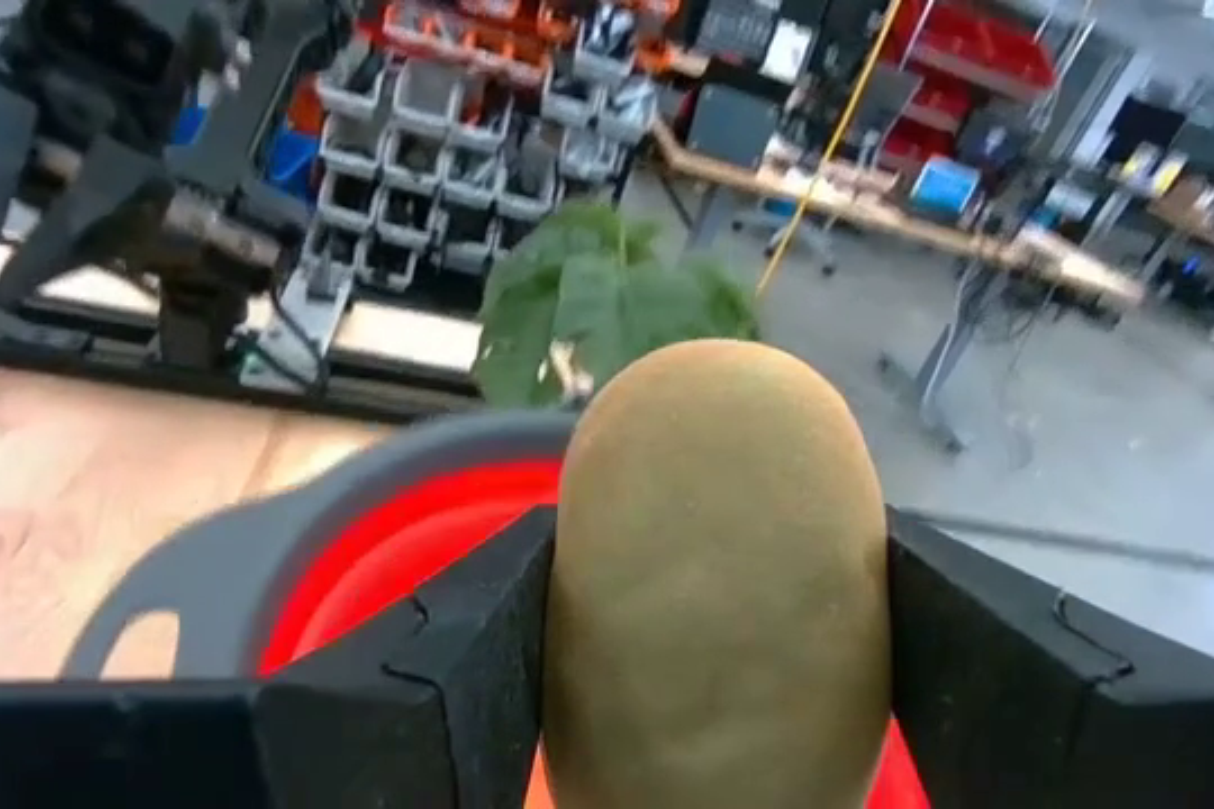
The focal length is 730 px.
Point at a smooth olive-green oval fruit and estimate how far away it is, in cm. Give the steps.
Position in the image: (716, 641)
Endpoints: (551, 574), (884, 574)
Size in the image = 884 − 551 = 333 px
Physical size ≈ 4.1 cm
Distance = focal length × physical size ÷ size in the image = 730 × 4.1 ÷ 333 = 9.0 cm
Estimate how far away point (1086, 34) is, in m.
4.667
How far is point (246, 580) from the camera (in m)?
0.159
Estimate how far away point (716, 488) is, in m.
0.086
